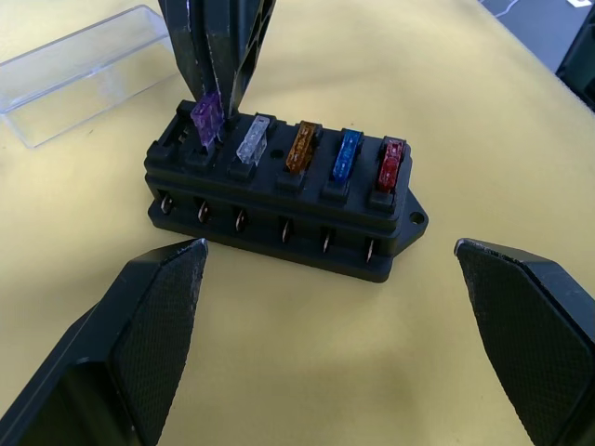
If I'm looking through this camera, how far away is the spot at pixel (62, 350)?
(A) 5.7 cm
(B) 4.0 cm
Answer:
A
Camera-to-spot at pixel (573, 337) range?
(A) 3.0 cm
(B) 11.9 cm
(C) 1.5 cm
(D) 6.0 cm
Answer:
D
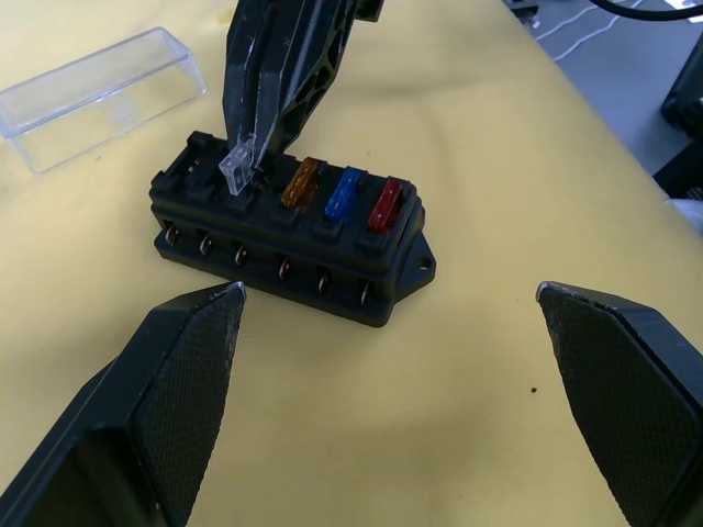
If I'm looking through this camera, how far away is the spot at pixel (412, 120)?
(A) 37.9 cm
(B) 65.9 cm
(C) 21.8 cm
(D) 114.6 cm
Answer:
C
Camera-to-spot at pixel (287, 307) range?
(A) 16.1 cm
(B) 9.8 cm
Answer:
A
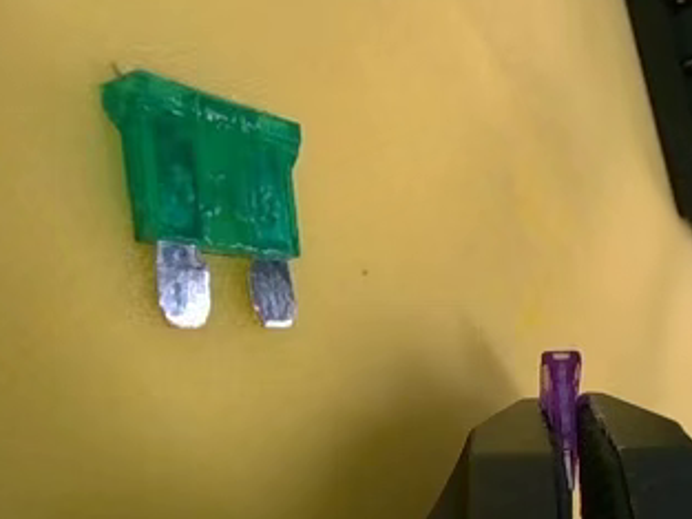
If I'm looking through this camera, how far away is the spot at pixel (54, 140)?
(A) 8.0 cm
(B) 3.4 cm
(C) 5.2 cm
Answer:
A
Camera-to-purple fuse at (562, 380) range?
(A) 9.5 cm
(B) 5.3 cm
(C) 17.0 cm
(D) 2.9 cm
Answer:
A
